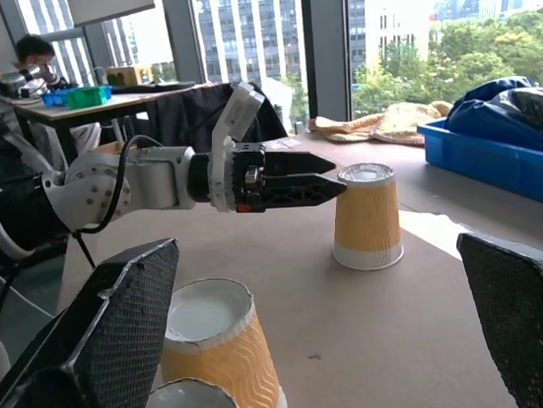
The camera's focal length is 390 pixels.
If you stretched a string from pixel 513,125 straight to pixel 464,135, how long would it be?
0.059 meters
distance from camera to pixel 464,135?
0.508 meters
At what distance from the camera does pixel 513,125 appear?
0.465 meters
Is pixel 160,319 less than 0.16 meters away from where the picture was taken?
Yes
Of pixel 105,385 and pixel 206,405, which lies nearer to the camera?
Pixel 105,385
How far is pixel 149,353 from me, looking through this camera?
0.080 meters
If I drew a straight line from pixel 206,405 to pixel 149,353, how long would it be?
0.079 meters
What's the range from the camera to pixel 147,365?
0.079 meters
